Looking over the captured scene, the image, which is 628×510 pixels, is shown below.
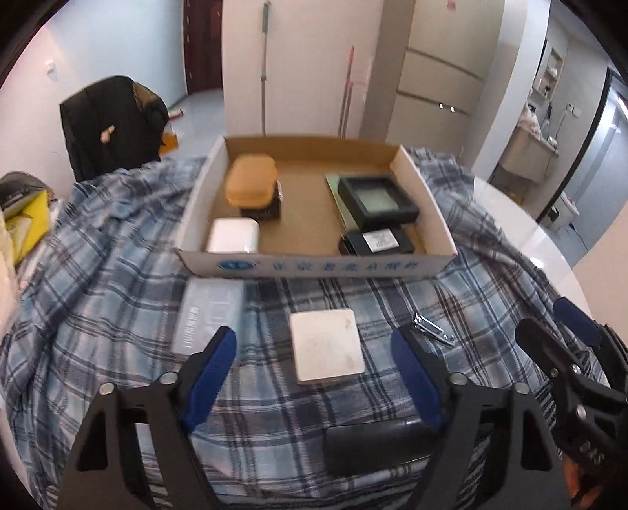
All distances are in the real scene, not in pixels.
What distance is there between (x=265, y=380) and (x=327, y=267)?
0.099 meters

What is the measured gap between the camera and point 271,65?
1.077 m

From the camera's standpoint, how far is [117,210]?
8.61 inches

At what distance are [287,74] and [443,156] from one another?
4.327 feet

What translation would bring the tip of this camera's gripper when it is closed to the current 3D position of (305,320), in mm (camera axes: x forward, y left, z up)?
(33, 6, -4)

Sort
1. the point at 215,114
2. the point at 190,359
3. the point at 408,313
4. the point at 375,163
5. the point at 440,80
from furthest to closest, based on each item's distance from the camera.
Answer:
the point at 215,114 → the point at 440,80 → the point at 375,163 → the point at 408,313 → the point at 190,359

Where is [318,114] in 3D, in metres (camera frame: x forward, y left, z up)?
(1.398, -0.029, 1.014)

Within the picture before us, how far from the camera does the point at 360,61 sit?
1.090 metres

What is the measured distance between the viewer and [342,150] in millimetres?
294

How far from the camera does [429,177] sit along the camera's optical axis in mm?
331

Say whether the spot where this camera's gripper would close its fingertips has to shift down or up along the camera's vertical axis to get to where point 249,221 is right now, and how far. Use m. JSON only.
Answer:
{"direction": "up", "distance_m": 0.073}

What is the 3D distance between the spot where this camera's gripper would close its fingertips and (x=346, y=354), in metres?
0.039

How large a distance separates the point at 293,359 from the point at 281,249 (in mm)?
102

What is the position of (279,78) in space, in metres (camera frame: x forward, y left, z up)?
(1.158, 0.215, 1.161)

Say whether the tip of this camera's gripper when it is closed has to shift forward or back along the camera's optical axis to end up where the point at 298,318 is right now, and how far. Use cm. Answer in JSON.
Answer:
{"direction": "forward", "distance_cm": 3.4}

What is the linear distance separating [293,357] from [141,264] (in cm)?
17.1

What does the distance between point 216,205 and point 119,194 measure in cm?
15.8

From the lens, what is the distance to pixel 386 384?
0.523 feet

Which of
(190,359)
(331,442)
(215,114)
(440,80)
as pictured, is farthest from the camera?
(215,114)

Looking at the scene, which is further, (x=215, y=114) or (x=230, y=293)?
(x=215, y=114)

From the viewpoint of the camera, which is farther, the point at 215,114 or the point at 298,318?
the point at 215,114

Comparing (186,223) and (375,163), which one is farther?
(375,163)

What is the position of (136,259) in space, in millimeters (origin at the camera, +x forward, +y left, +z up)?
(190, 175, 5)

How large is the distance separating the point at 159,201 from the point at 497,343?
40.3 centimetres

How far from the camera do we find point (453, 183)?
31.3cm

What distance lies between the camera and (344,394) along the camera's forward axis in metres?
0.152

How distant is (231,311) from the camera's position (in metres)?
0.163
